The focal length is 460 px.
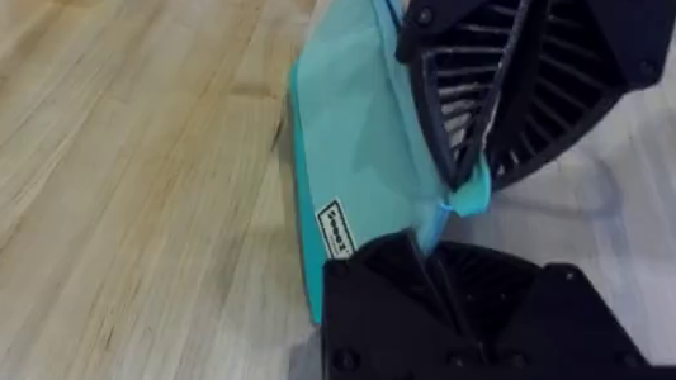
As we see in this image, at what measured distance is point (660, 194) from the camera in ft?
1.127

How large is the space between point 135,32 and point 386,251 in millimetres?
340

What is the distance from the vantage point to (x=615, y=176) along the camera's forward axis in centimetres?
34.9

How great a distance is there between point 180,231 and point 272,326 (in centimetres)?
8.4

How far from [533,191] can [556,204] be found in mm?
17

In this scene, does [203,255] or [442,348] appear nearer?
[442,348]

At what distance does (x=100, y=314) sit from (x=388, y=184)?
0.175 meters

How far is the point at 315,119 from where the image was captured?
0.810ft

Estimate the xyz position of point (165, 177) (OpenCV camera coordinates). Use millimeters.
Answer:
(-116, -8, 306)

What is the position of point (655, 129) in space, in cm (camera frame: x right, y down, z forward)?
(25.3, -4.8, 38.4)

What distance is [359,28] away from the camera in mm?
243

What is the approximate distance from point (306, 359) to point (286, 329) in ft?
0.064

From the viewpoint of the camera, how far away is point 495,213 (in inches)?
12.53

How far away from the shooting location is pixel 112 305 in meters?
0.252

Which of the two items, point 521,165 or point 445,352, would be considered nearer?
point 445,352

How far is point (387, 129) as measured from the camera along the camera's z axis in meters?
0.215

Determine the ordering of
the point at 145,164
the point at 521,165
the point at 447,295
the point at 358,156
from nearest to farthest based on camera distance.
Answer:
the point at 447,295, the point at 521,165, the point at 358,156, the point at 145,164

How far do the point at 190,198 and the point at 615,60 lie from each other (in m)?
0.240

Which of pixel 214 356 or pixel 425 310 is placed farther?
pixel 214 356

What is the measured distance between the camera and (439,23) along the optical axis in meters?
0.158

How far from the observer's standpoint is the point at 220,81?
14.35 inches

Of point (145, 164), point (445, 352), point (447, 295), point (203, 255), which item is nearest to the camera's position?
point (445, 352)

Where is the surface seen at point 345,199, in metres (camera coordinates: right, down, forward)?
(0.004, 0.005, 0.220)
